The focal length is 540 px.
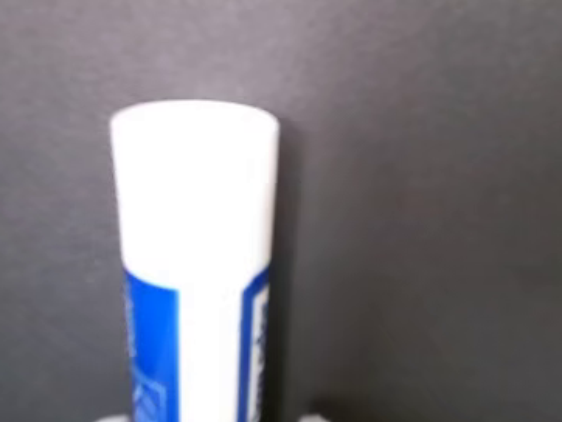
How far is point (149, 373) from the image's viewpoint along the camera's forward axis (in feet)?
0.227

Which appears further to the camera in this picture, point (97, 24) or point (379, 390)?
point (379, 390)

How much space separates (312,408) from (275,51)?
0.057 meters

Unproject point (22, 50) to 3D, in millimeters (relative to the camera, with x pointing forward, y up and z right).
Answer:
(68, 21, -33)

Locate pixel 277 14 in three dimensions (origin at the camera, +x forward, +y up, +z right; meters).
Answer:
(0.065, 0.024, 0.000)

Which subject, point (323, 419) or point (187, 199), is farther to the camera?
point (323, 419)

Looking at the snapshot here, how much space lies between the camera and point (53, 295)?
8.4cm

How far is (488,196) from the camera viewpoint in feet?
0.239

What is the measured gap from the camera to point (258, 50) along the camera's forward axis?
0.067 m

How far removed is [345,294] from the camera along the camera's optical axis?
0.080 meters

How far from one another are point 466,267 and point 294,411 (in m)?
0.037

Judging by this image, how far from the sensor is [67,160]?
0.074m

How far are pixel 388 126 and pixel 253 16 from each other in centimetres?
2.2

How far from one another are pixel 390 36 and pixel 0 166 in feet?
0.184

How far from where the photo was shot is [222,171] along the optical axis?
0.057 metres

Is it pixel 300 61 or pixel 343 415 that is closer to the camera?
pixel 300 61

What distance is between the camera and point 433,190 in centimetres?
7.3

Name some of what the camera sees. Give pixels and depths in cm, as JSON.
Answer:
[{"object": "grey mat", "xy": [517, 123], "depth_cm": 6.9}]
